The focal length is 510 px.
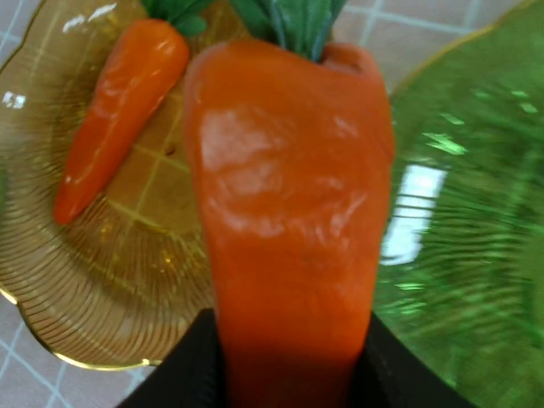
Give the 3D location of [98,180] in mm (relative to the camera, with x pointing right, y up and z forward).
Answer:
(-112, 15, 330)

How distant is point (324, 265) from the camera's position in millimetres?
83

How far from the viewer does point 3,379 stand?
1.121 feet

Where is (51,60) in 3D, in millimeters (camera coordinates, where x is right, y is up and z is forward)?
(-155, 101, 364)

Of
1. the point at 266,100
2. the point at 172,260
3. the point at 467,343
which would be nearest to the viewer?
the point at 266,100

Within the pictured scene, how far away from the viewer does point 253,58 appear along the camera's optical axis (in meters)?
0.081

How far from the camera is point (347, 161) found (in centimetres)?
8.0

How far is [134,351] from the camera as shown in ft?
0.874

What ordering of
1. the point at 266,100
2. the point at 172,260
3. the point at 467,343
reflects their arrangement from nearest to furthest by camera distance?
the point at 266,100 → the point at 467,343 → the point at 172,260

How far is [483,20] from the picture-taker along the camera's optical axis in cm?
26.4

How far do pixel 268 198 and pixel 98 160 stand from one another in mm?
268

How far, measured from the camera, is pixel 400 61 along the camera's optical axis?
27.8cm

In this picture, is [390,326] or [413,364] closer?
[413,364]

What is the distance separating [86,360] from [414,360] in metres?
0.220

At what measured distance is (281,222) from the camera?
8.0cm

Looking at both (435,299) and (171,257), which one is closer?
(435,299)

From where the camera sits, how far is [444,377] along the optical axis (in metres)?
0.227

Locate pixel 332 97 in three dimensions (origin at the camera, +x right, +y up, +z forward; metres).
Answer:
(0.009, 0.016, 0.080)

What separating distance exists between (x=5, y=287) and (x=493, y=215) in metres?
0.275

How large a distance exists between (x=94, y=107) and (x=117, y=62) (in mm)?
31

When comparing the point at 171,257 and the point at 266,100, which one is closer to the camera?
the point at 266,100

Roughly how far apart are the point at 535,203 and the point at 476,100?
0.178 ft

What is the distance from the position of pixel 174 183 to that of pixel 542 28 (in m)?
0.210
